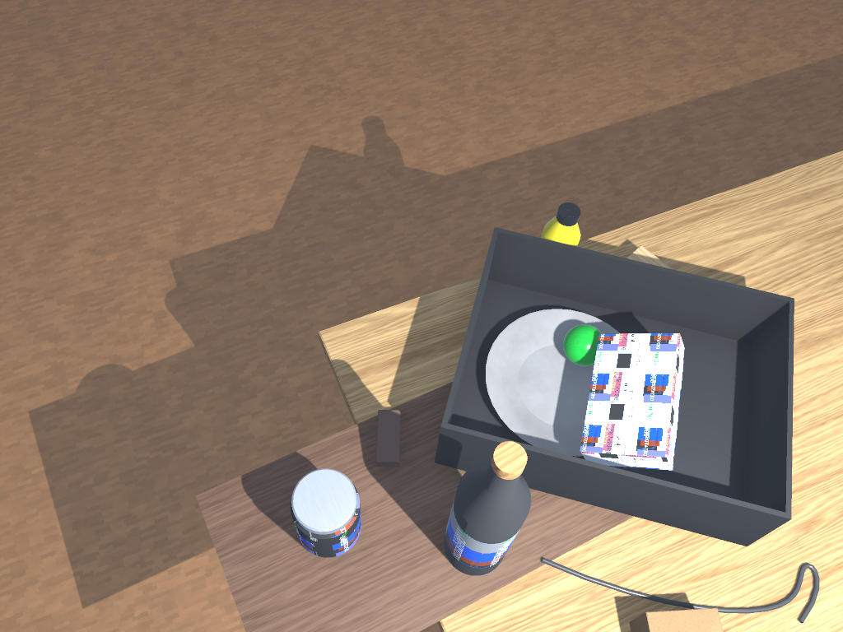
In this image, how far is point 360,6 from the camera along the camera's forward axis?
2660 millimetres

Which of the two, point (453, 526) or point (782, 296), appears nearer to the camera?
point (453, 526)

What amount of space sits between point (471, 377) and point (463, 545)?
0.907ft

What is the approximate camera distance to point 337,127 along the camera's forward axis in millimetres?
2367

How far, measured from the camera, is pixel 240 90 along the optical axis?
2.427 m

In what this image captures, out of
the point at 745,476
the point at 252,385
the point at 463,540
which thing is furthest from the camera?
the point at 252,385

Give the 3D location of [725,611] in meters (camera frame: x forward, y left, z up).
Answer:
(0.906, -0.359, -0.349)

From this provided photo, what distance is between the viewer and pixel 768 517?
0.860 metres

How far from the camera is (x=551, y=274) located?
108.2cm

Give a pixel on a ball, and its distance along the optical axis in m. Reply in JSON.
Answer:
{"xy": [581, 344], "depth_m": 1.020}

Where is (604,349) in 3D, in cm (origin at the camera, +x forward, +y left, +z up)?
(99.5, -23.7, -4.3)

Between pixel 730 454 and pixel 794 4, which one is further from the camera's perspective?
pixel 794 4

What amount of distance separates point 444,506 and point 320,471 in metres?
0.185

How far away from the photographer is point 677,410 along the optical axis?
93.5cm

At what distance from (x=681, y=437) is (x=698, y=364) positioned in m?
0.118

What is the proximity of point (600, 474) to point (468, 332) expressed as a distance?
0.752ft

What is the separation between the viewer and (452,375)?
1055 mm

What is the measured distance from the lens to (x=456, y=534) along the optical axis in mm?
827

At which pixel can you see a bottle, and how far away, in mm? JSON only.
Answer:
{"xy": [488, 511], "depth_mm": 741}
